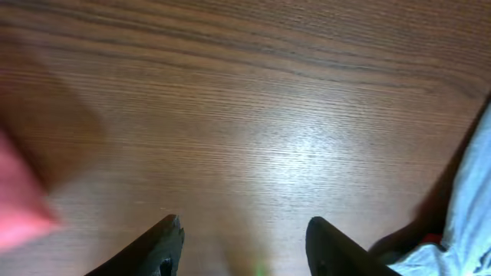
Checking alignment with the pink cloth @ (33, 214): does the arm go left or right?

The answer is left.

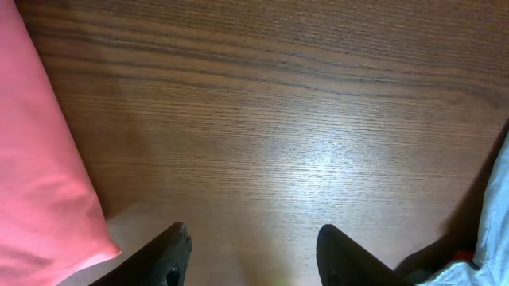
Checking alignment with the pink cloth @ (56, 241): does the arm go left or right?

The answer is left.

